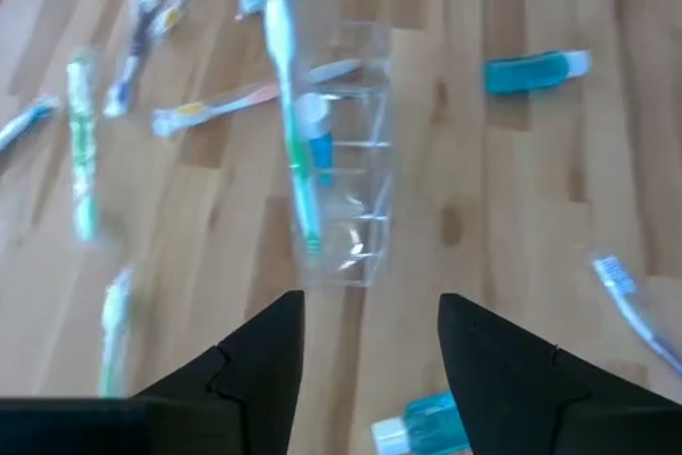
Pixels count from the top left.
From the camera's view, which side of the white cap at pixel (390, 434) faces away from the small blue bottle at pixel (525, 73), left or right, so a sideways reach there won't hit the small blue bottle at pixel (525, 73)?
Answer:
Left.
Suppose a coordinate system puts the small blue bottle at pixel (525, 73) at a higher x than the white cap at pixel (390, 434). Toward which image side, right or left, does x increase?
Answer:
Right.
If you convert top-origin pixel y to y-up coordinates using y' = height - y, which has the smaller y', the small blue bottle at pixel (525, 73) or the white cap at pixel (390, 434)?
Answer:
The white cap.
